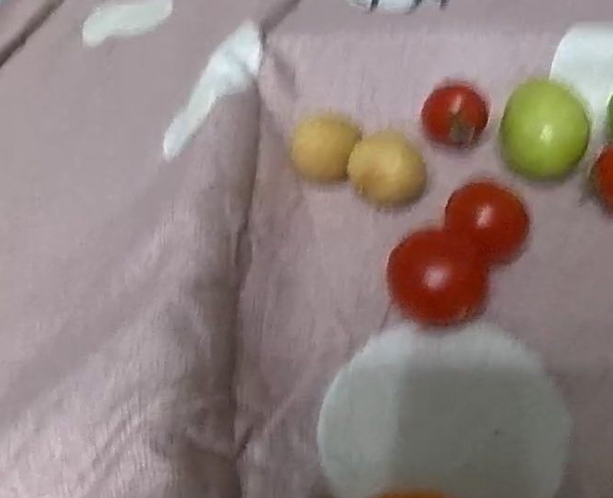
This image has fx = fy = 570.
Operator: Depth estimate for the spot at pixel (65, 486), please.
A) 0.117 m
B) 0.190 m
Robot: A) 0.117 m
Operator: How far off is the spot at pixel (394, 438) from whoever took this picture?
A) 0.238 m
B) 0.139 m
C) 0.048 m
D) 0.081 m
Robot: B) 0.139 m
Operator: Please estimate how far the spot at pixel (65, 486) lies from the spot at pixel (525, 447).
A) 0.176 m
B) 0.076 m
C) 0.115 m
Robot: C) 0.115 m
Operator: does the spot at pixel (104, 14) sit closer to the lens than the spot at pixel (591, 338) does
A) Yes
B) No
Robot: B) No
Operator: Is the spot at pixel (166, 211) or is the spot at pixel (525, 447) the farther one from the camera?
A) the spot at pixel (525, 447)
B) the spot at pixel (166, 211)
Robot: B) the spot at pixel (166, 211)
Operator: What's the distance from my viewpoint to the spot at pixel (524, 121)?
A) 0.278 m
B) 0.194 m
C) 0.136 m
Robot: B) 0.194 m
